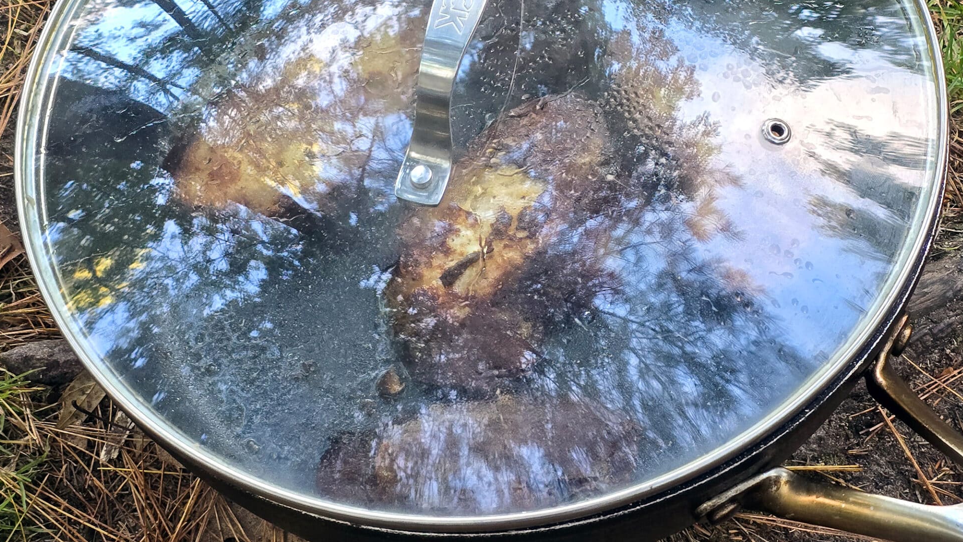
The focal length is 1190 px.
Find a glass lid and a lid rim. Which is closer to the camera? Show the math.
Glass lid: pixel (483, 145), depth ≈ 40.4 cm
Lid rim: pixel (524, 518), depth ≈ 36.5 cm
Comparison: 36.5 < 40.4
Closer to the camera: lid rim
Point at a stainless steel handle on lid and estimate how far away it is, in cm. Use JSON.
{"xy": [453, 45], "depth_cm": 37.5}
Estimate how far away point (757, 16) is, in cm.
42.6
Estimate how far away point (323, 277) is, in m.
0.40
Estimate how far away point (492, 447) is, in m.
0.37
